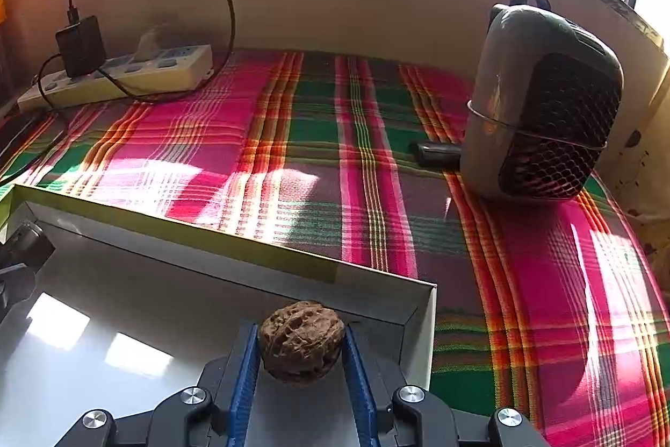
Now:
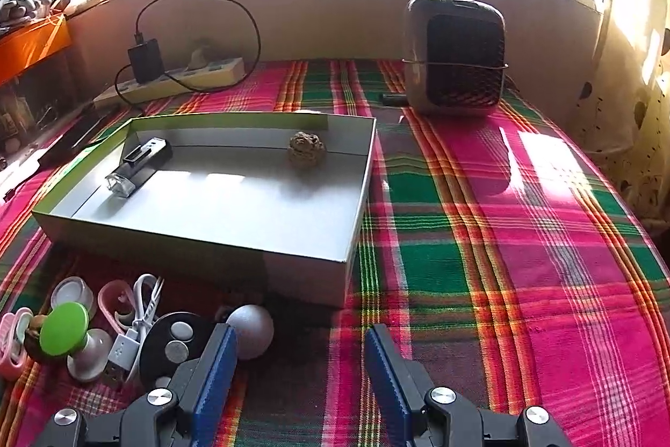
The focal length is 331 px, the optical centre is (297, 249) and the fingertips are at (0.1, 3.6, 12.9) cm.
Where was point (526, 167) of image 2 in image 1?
[603, 320]
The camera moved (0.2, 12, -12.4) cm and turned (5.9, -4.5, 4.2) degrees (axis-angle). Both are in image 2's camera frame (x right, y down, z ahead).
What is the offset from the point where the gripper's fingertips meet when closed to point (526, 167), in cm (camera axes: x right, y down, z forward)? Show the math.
Match in image 1: (603, 320)
Lens distortion: too large to triangulate
Depth by eye ≈ 24.5 cm
Right of the camera ≈ 21.2 cm
Down from the camera ≈ -7.6 cm
From the fingertips = (right, down, depth) - fingertips = (21.2, -7.6, 24.5) - (0.1, 3.6, 12.9) = (21.1, -11.2, 11.6) cm
If I closed now, would that point be between the fingertips? no
